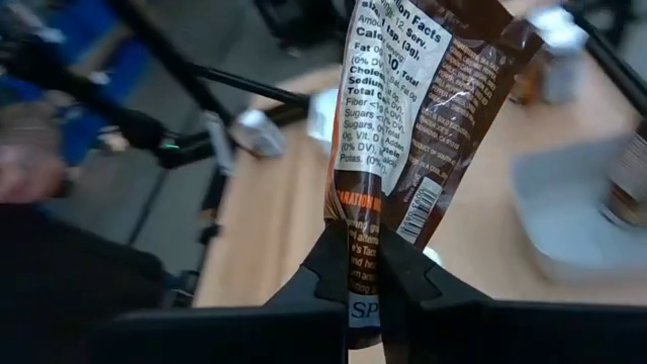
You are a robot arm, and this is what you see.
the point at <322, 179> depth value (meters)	0.627
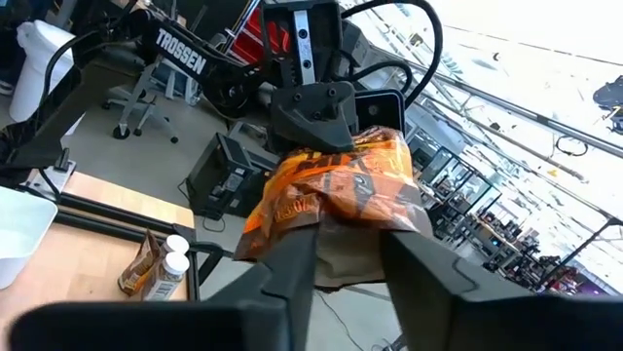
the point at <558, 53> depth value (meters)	3.617
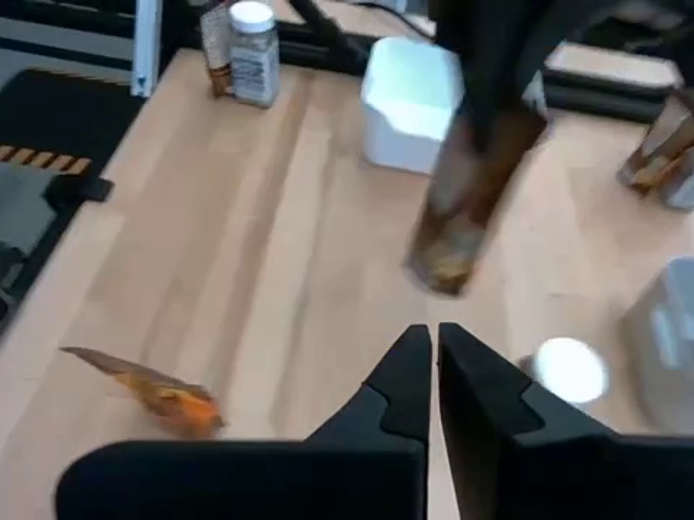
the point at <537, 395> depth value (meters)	0.068
